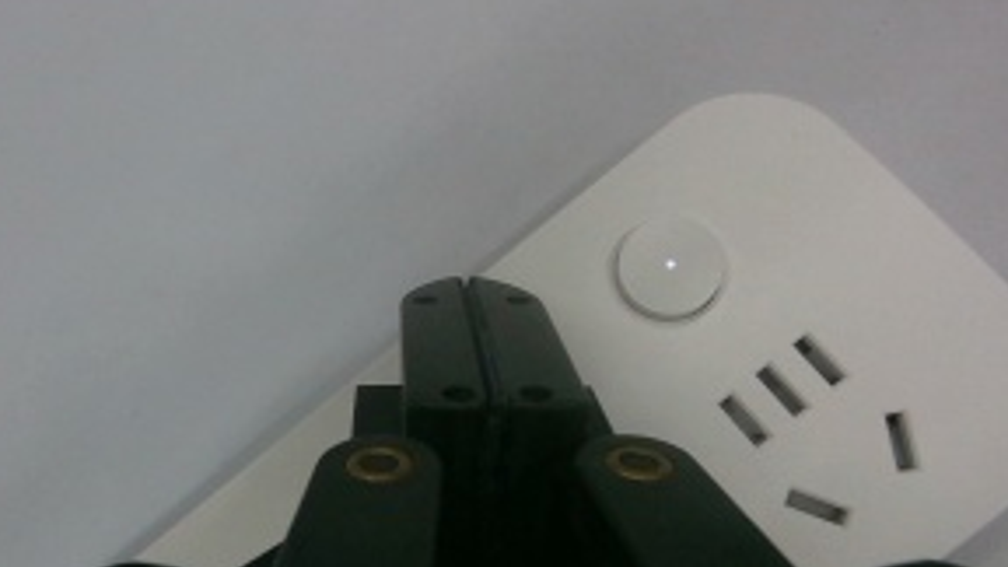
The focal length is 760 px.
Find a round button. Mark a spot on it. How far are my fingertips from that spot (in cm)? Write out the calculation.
Where the fingertips would meet: at (446, 349), depth ≈ 10.8 cm
Round button: at (666, 257), depth ≈ 10.7 cm
Ahead = object depth - fingertip depth = 10.7 - 10.8 = -0.1 cm
Right of the fingertips ≈ 3.1 cm
Down from the fingertips ≈ -1.3 cm
Straight-line distance = sqrt(ahead^2 + right^2 + down^2) = sqrt((-0.1)^2 + 3.1^2 + (-1.3)^2) = 3.4 cm
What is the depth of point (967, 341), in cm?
10.0
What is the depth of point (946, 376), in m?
0.100
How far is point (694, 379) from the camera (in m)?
0.105
